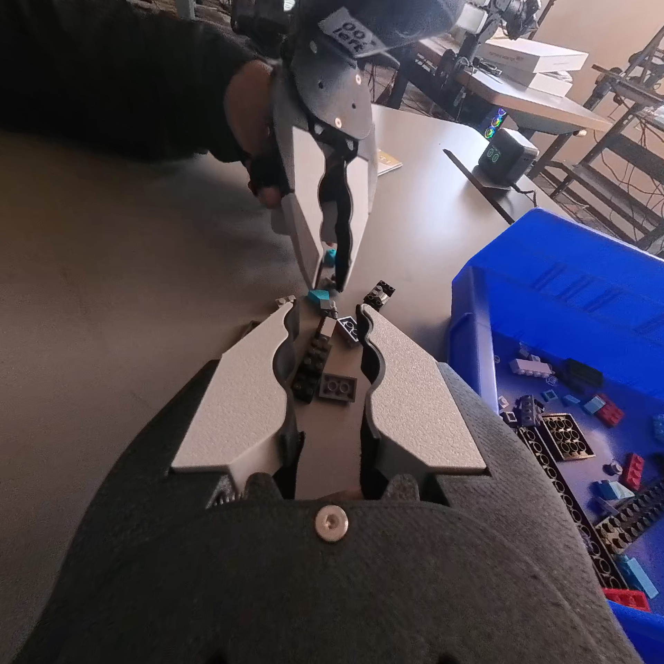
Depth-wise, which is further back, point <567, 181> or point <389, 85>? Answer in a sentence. Point <567, 181> is deeper.
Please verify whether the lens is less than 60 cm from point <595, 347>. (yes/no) Yes
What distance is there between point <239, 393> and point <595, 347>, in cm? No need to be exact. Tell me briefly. 31 cm or so.
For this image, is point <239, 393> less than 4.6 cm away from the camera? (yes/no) No
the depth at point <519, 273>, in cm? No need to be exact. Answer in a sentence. The camera is 22 cm from point <519, 273>.
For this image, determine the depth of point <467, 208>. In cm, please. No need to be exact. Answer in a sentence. It's 40 cm away.
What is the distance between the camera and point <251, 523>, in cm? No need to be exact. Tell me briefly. 5 cm or so.
